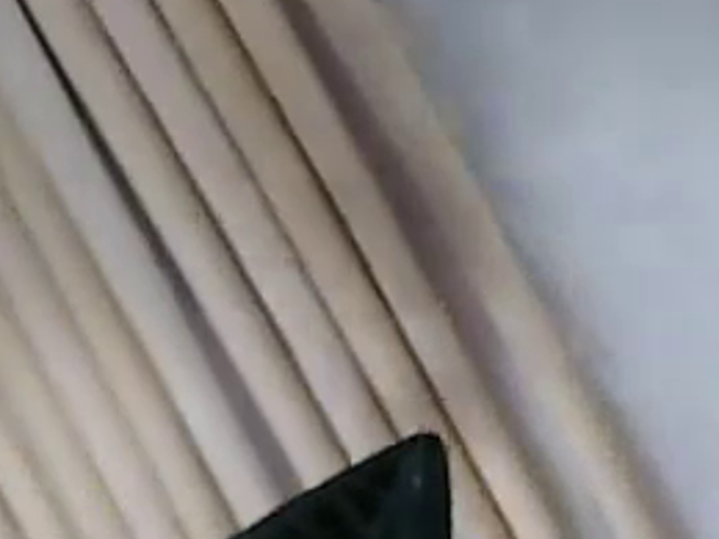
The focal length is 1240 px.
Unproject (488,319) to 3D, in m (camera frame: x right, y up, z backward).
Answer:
(0.015, -0.006, -0.141)

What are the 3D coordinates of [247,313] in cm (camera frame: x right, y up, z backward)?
(-1.3, -0.5, -14.3)

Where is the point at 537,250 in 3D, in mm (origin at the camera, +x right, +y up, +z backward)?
(20, 2, -139)

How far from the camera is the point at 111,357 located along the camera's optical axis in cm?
14.9

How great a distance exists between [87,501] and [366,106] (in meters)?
0.059

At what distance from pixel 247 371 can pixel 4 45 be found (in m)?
0.044

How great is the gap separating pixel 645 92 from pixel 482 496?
53 millimetres

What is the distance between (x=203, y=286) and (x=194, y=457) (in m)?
0.022

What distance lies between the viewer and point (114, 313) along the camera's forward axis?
0.147m

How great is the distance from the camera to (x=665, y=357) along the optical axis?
142mm

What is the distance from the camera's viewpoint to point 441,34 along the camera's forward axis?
0.132m

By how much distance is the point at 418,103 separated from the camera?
0.444 feet

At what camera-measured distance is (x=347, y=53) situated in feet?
0.443

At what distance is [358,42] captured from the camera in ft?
0.441

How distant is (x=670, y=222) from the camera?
0.137 metres

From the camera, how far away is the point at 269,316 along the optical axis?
145 mm

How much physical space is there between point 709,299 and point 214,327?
57mm
